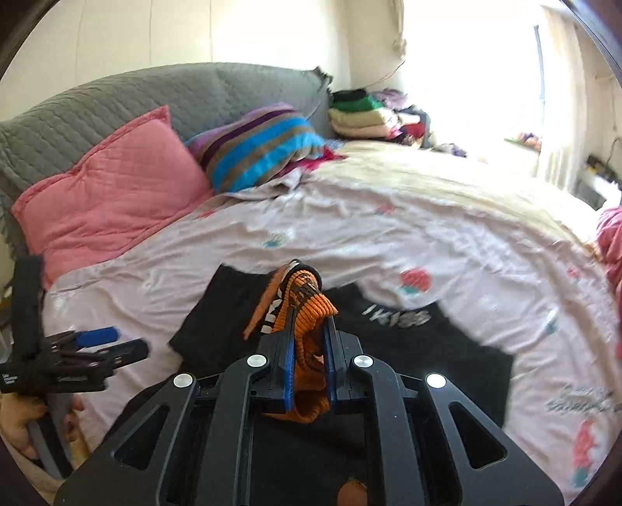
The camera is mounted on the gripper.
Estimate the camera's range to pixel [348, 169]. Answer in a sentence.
The distance from the camera to pixel [348, 169] is 96.4 centimeters.
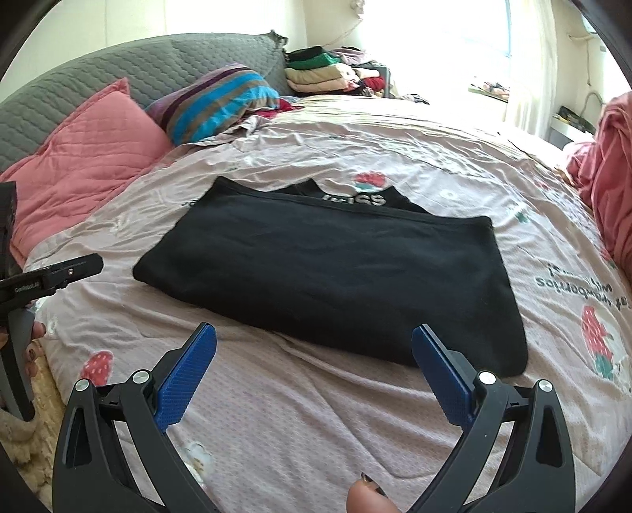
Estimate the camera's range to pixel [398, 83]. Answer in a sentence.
The distance from the camera to pixel [398, 83] is 199.7 centimeters.
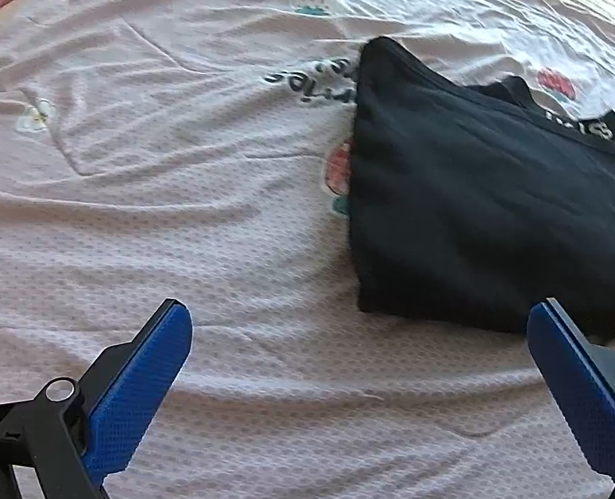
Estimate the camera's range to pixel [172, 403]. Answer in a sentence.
The distance from the camera to pixel [172, 403] is 15.3 centimeters.
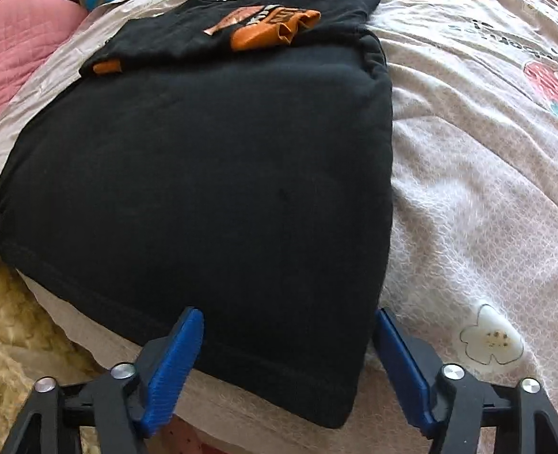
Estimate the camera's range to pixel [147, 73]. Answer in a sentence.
The distance from the camera to pixel [147, 73] is 25.0 centimeters.
